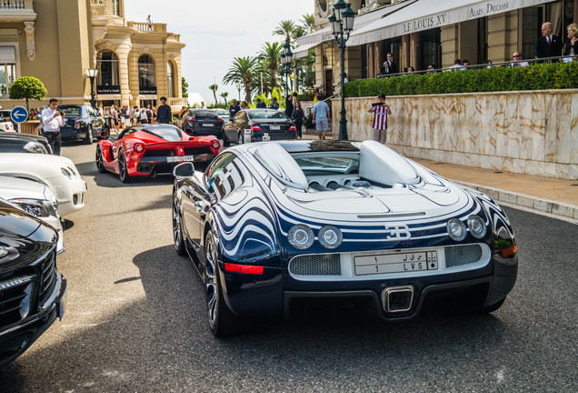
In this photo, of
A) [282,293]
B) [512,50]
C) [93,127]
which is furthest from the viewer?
[93,127]

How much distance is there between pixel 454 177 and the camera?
12953 millimetres

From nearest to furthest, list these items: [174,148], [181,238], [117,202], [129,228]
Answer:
[181,238]
[129,228]
[117,202]
[174,148]

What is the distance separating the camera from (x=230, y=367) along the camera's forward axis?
3.82 meters

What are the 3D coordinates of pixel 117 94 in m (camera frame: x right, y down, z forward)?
(-16.03, -9.57, 61.91)

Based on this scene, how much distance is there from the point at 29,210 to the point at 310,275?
3520mm

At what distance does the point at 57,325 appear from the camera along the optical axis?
15.5ft

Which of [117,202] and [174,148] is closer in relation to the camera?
[117,202]

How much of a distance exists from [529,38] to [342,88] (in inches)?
231

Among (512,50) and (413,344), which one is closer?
(413,344)

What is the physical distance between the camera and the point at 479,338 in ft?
13.7

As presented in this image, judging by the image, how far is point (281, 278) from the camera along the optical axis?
3.79 m

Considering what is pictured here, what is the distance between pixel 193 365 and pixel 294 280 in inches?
30.9

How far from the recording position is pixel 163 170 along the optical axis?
1360cm

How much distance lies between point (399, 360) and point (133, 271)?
10.6ft

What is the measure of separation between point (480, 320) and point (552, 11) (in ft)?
55.4

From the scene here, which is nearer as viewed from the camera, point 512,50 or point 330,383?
point 330,383

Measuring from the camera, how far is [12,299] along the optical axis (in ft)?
10.5

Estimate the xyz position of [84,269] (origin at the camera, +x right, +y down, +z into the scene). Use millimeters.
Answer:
(-1976, 708, 6406)

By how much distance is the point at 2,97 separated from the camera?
43.7 metres

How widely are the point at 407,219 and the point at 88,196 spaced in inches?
362

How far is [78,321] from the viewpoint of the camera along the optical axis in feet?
15.7

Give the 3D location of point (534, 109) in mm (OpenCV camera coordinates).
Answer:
(4907, -1732, 13203)
